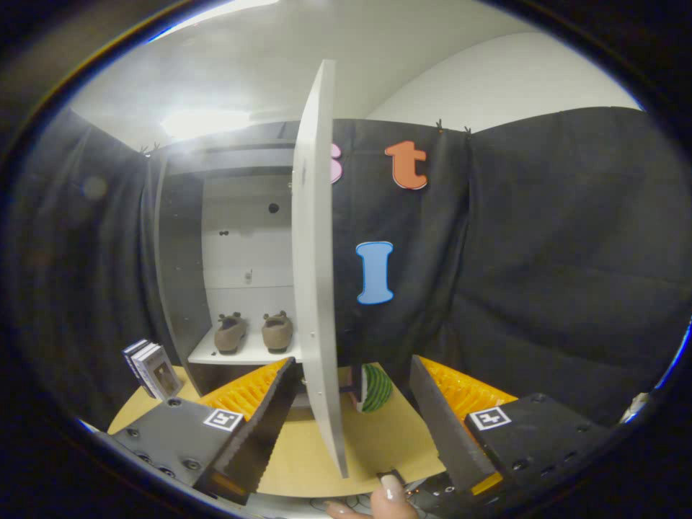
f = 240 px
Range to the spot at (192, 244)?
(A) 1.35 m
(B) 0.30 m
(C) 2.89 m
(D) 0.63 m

(D) 0.63 m

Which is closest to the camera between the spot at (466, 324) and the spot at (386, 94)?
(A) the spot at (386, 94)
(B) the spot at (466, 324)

(B) the spot at (466, 324)

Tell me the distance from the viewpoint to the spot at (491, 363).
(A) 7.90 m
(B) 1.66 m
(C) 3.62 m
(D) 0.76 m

(D) 0.76 m

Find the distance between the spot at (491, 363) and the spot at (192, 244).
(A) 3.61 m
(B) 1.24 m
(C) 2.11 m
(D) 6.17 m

(B) 1.24 m

